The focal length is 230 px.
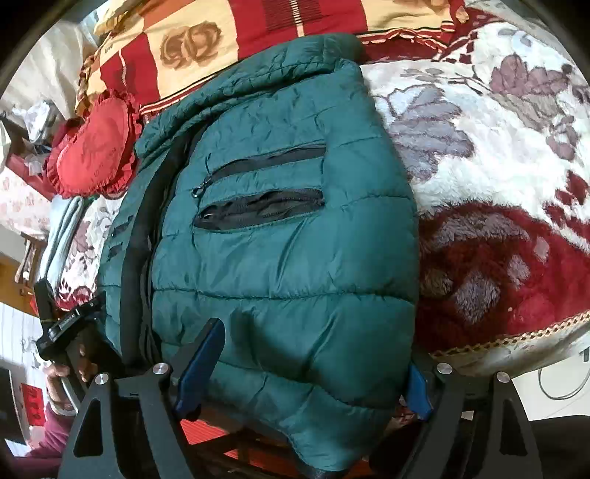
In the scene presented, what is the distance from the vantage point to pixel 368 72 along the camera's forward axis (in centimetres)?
20.9

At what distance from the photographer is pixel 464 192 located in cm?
11.0

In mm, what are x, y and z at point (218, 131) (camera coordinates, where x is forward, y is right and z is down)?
(210, -86, -142)

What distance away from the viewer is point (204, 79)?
0.37 m

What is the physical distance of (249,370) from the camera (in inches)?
4.45

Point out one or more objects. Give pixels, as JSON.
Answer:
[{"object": "red heart-shaped ruffled cushion", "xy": [92, 147]}, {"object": "folded pale blue cloth", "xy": [62, 235]}]

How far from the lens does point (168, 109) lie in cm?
28.5

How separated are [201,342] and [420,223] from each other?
13.1cm

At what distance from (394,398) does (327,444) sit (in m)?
0.04

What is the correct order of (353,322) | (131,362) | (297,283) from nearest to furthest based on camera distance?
(353,322), (297,283), (131,362)

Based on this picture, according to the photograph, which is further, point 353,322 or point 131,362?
point 131,362

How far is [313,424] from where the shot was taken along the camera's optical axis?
0.08 m

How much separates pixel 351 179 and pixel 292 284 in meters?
0.06

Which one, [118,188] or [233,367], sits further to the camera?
[118,188]

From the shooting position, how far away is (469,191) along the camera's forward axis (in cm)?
10.8

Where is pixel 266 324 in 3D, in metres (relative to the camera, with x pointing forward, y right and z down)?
(0.110, -0.015, 0.031)

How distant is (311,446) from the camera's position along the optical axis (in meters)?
0.08
